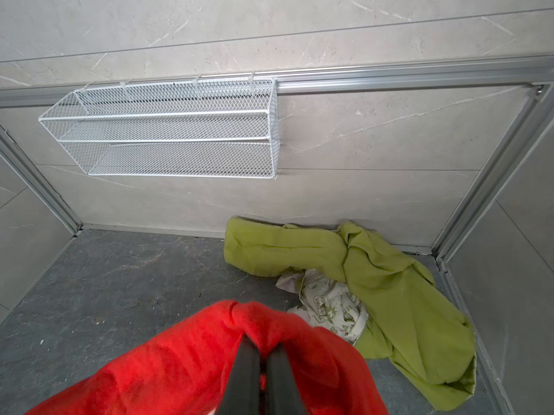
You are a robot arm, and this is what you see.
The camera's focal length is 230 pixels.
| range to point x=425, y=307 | 18.7 inches |
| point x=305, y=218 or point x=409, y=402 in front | point x=409, y=402 |
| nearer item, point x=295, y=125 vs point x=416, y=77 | point x=416, y=77 |
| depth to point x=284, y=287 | 23.3 inches |
